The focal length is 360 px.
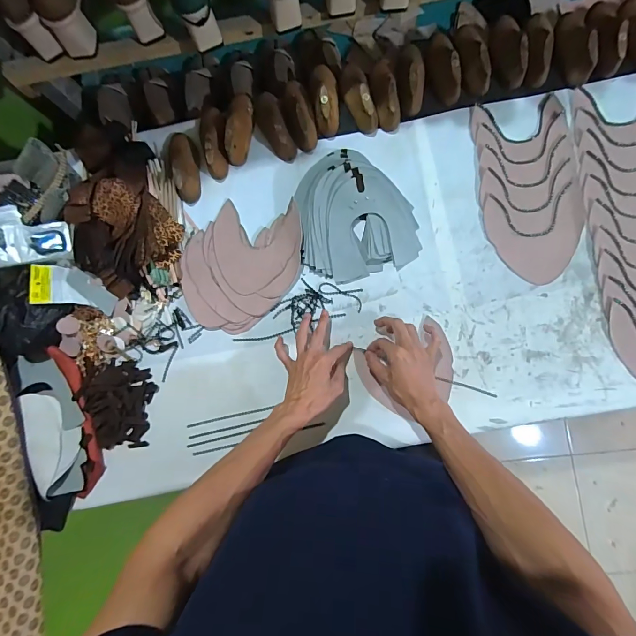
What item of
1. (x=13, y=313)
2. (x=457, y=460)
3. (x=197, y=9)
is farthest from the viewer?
(x=13, y=313)

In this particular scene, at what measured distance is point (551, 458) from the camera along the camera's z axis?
1.32m

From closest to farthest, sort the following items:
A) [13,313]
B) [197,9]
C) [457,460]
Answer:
[457,460], [197,9], [13,313]

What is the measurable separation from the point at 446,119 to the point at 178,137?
0.51m

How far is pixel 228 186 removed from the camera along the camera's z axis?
693mm

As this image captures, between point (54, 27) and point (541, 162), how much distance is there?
2.752 ft

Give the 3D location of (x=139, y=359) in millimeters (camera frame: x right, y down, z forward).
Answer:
(-333, 77, 664)

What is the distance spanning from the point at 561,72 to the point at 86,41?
827mm

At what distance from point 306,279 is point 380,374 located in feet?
0.72

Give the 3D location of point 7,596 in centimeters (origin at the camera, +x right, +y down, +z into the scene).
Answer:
(-50.6, 45.3, 57.9)

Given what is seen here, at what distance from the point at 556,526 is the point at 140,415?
629 mm

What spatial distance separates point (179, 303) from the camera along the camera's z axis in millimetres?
672

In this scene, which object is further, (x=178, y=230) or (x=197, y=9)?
(x=178, y=230)

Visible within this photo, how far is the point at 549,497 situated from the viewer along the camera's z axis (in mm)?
1311

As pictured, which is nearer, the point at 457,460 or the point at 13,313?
the point at 457,460

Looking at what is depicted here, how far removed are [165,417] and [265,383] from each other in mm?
193

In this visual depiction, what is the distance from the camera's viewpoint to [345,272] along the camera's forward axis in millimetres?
640

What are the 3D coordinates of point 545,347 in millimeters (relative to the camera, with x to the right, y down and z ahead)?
(389, 51, 610)

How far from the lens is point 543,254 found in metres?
0.63

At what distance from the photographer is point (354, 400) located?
2.046ft

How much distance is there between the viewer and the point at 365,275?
64.4 cm

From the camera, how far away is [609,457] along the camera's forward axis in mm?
1285

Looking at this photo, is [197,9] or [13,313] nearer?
[197,9]
